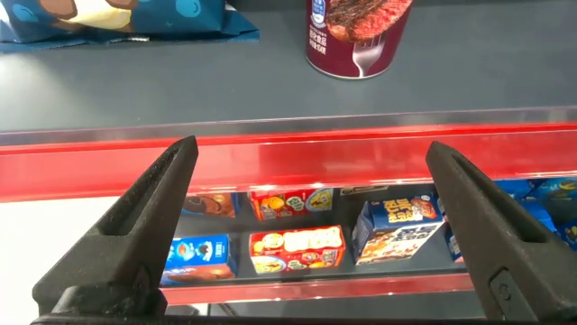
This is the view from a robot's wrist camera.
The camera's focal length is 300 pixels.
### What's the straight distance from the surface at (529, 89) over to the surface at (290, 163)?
The straight-line distance between the surface at (529, 89) and the surface at (290, 163) is 0.175 metres.

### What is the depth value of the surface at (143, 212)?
The distance between the lens and the surface at (143, 212) is 0.083 metres.

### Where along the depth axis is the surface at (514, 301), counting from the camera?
The range from the camera to the surface at (514, 301) is 0.073 metres.

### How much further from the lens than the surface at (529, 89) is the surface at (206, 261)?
Seen from the camera, the surface at (206, 261) lies further off than the surface at (529, 89) by about 0.239 metres.

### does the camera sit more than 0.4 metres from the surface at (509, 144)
no

